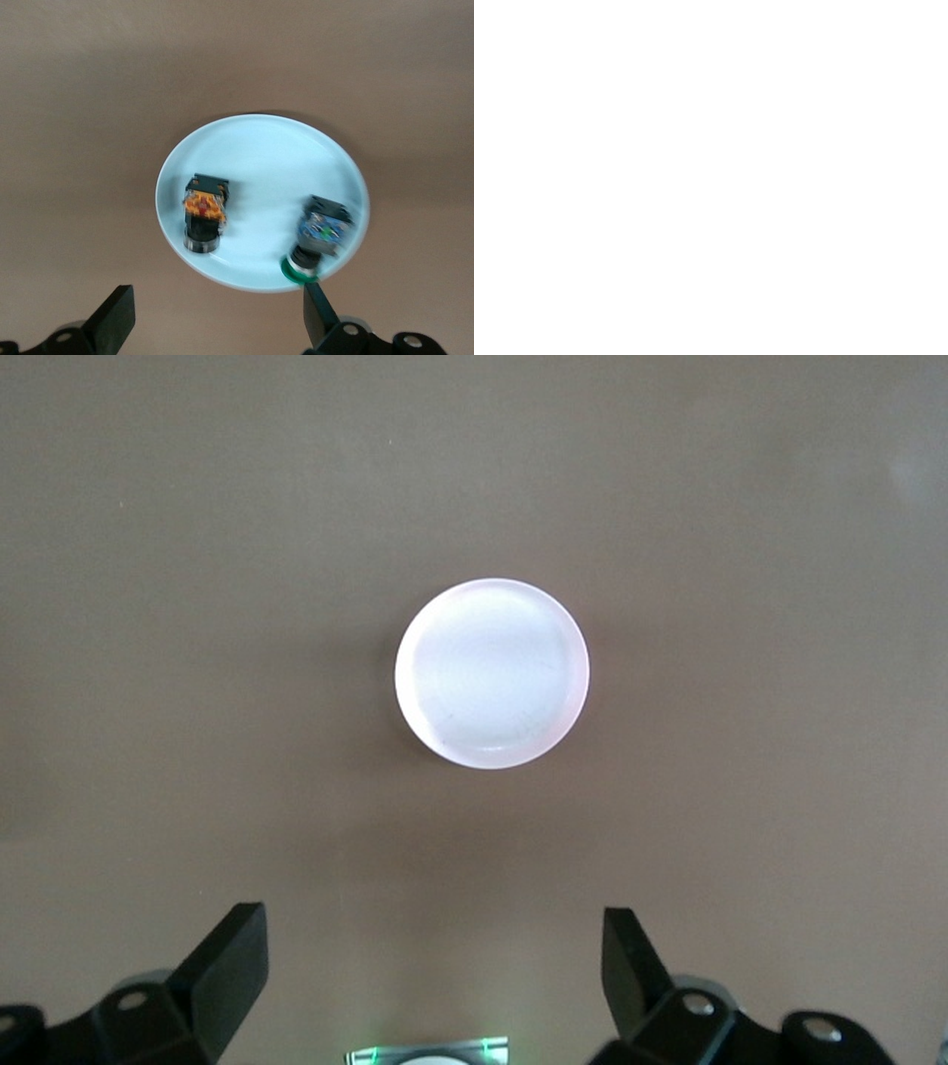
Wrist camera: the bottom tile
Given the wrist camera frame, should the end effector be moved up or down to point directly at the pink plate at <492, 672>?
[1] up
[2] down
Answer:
[1]
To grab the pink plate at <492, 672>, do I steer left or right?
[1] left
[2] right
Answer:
[2]
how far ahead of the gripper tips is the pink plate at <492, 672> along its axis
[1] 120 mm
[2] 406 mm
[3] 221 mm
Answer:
[2]
